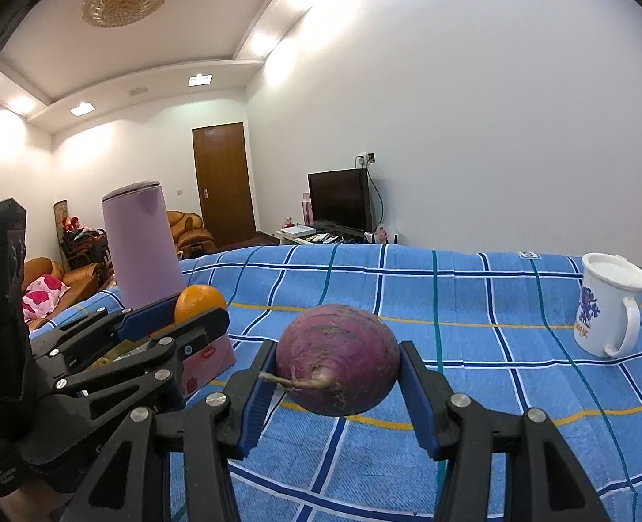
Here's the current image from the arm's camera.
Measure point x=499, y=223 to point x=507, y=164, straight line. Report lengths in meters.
about 0.30 m

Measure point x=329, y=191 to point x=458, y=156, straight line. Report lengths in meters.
about 1.11 m

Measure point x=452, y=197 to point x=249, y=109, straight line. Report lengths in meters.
about 3.82 m

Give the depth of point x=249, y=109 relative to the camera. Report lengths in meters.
about 3.85 m

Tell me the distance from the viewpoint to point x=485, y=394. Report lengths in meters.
about 0.18 m

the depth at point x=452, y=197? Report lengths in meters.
about 1.32 m

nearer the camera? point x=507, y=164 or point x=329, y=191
point x=507, y=164

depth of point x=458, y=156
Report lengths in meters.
about 1.21 m

